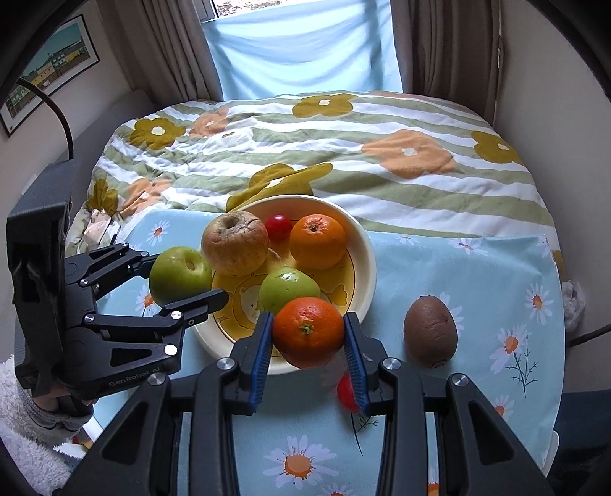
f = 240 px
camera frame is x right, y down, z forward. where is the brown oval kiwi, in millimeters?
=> 102, 56, 169
